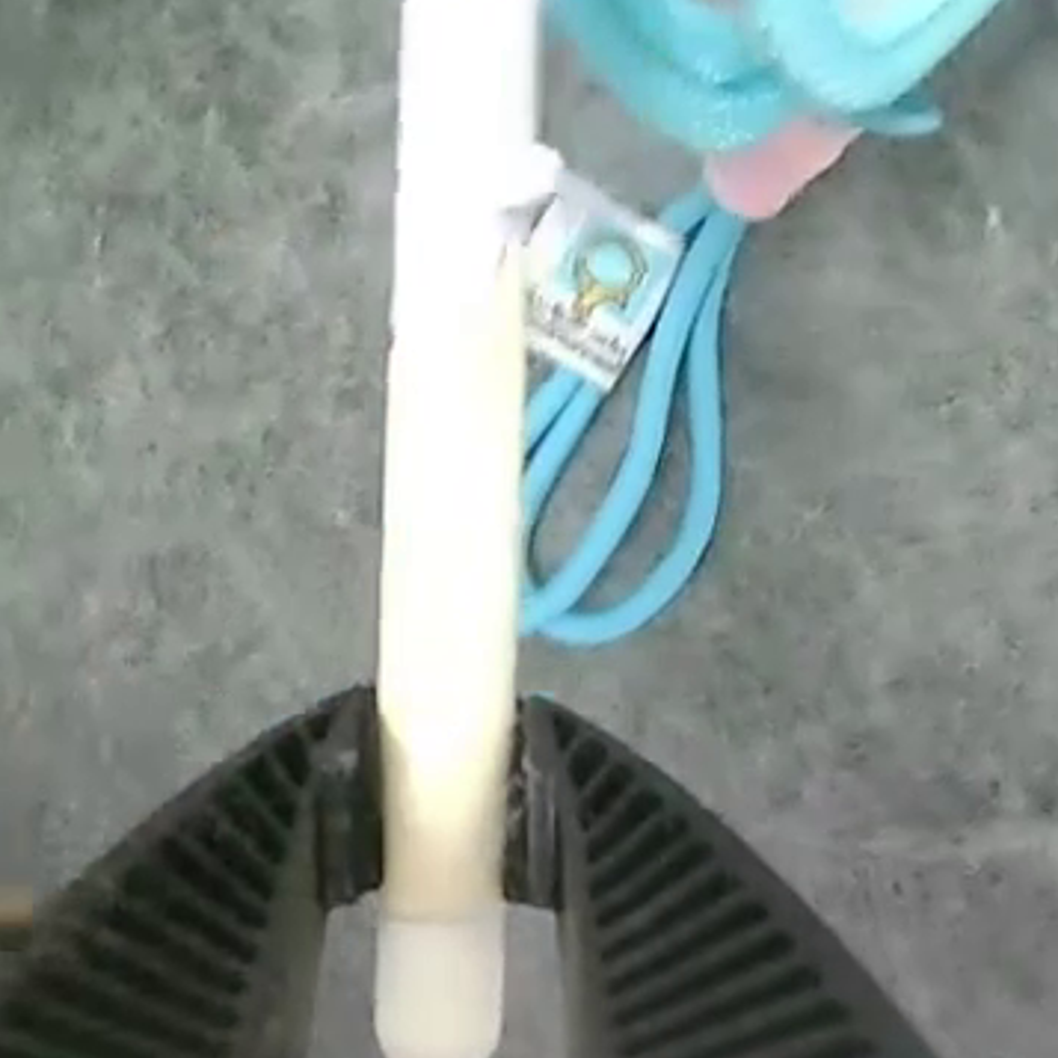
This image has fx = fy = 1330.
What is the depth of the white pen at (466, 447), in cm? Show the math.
Physical size ~ 1.3 cm
Edges: (386, 445), (520, 450)
Apparent size = sqrt((520 - 386)**2 + (450 - 445)**2) = 134 px
Depth = focal length * physical size / apparent size = 1330 * 1.3 / 134 = 12.9 cm
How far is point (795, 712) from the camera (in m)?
0.262
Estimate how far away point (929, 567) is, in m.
0.264
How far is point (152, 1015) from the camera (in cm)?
8.9
